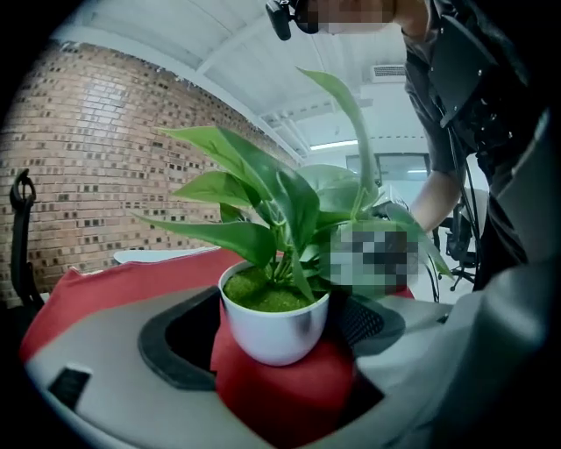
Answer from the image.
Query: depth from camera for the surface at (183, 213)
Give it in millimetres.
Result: The depth is 1198 mm.
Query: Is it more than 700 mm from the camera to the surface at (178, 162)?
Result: Yes.
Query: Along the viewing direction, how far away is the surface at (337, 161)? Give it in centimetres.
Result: 397 cm from the camera.
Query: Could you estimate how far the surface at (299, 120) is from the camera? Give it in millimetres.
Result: About 2455 mm.
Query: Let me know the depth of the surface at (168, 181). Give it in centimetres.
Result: Approximately 103 cm.
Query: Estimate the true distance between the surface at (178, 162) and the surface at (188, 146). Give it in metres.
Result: About 0.23 m apart.
